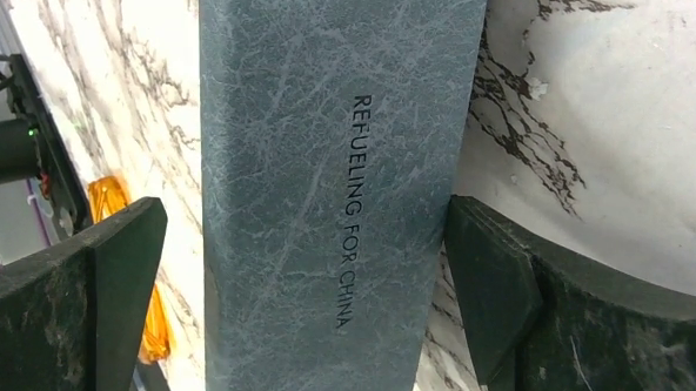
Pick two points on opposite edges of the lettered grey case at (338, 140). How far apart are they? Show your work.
Real size ≈ 6.5 cm
Edge pixels: (201, 140), (461, 140)
Apparent size = 461 − 201 = 260 px
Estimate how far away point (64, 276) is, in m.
0.091
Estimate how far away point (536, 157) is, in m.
0.151
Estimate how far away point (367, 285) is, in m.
0.137
